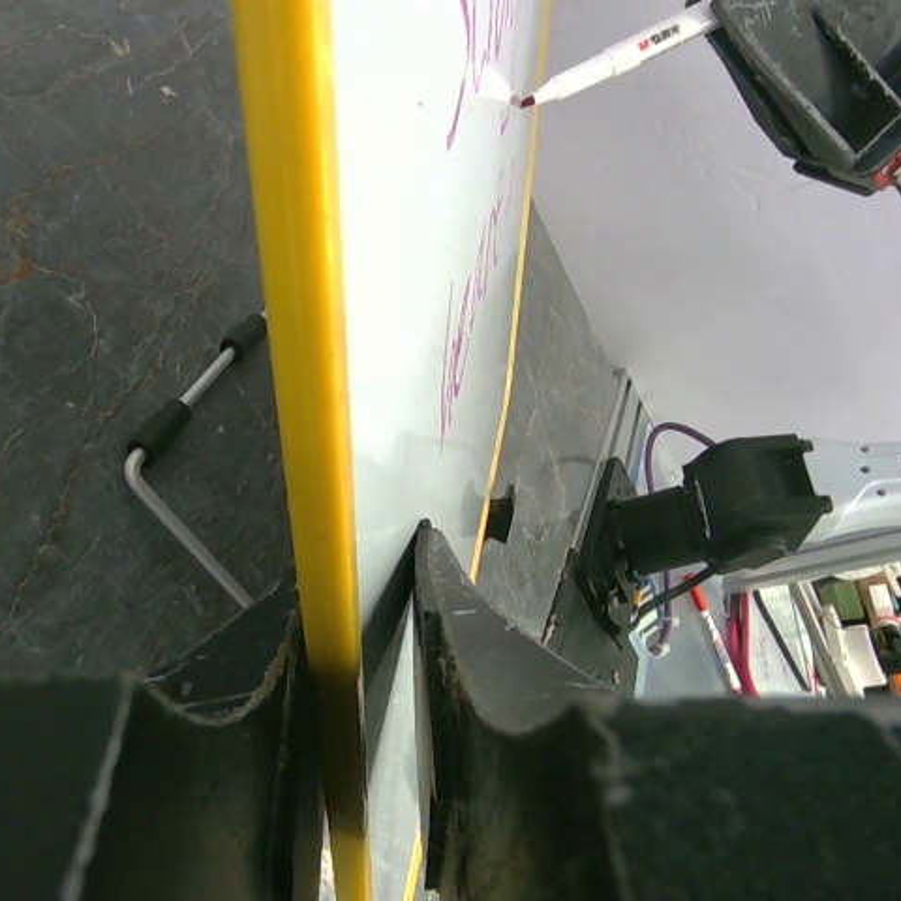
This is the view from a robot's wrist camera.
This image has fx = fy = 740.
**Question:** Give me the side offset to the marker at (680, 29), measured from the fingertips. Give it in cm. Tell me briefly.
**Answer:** 10.7 cm right, approximately.

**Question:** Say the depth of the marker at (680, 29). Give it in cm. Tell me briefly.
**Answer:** Looks like 25.1 cm.

